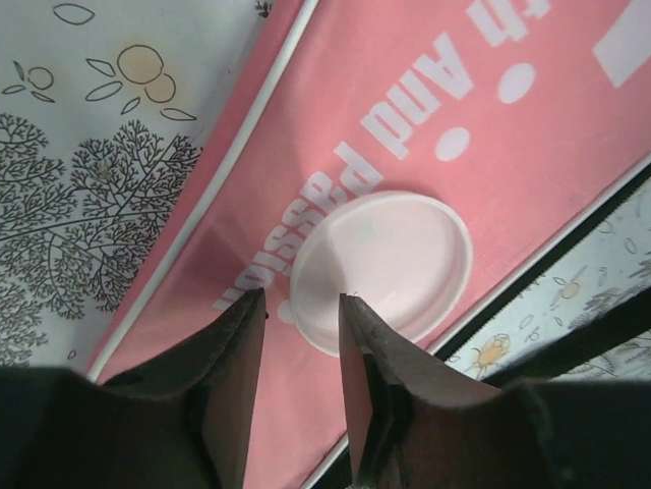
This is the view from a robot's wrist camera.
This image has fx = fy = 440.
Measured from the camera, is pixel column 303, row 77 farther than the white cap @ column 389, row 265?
No
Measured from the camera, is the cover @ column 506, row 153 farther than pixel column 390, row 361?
Yes
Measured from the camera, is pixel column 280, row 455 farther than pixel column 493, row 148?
Yes
